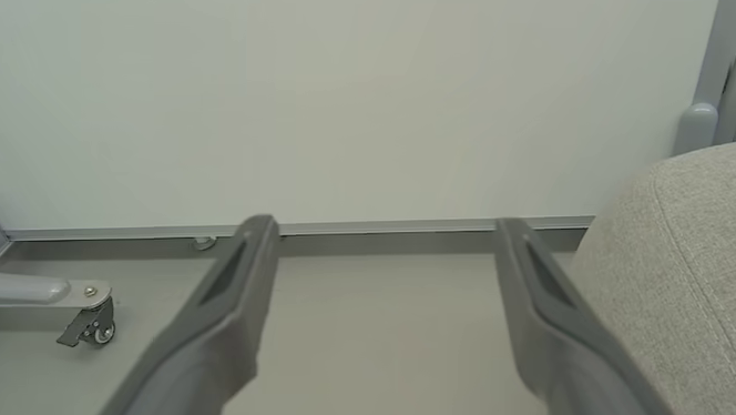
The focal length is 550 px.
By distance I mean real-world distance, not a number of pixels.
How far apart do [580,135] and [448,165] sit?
0.157m

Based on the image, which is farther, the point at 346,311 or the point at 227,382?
the point at 346,311

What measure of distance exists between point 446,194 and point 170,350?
637 mm

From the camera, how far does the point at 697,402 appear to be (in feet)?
0.819

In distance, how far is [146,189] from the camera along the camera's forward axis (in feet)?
2.407

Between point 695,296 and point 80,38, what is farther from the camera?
point 80,38

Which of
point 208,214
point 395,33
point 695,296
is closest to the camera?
point 695,296

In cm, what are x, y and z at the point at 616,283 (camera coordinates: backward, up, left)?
(-33.7, -4.7, -15.4)

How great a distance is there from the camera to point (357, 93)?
62.4 centimetres

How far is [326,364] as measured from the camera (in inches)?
25.86

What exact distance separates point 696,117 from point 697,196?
0.330 metres

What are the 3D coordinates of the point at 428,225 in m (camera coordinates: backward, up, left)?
(-0.733, -0.025, -0.082)

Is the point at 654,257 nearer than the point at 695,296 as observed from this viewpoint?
No

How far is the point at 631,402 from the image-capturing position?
70mm

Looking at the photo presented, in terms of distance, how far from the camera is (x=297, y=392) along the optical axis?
63.1cm

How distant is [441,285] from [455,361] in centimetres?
12.1

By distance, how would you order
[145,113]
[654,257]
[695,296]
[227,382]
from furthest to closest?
[145,113] > [654,257] > [695,296] > [227,382]

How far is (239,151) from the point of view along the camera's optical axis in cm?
68.5

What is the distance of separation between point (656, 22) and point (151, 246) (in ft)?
2.507

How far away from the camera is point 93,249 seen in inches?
34.70

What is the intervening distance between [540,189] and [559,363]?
633 mm

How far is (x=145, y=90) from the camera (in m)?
0.641

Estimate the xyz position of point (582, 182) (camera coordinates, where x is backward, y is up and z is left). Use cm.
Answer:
(-67.1, 3.0, -26.6)
